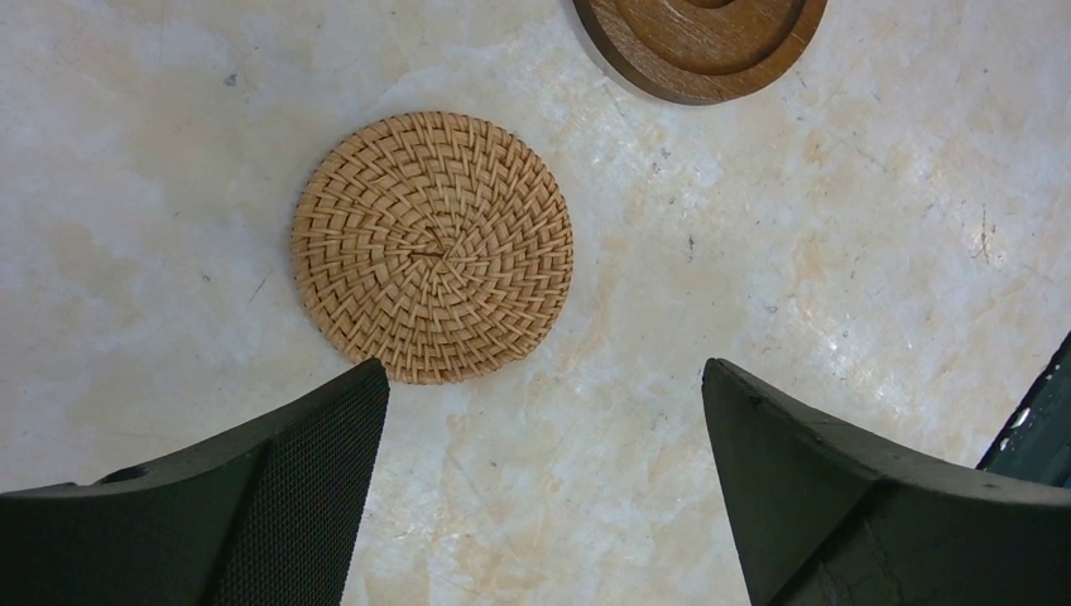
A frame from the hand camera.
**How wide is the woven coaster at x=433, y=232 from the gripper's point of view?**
98 mm wide.

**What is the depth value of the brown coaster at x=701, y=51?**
Depth: 206 mm.

